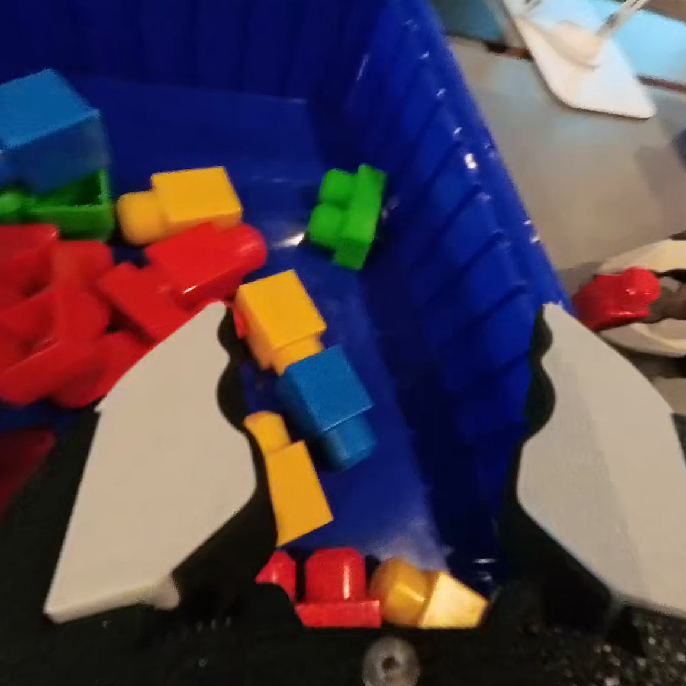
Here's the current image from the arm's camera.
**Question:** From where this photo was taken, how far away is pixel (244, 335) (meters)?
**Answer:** Roughly 0.264 m

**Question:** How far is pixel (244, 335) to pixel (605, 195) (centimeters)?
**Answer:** Roughly 39.2 cm

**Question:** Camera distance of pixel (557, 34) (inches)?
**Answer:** Roughly 21.1 in

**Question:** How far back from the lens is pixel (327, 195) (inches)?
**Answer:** Roughly 12.1 in

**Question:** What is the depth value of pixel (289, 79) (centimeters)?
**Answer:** Roughly 34.6 cm

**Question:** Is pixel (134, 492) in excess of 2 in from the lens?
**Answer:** Yes

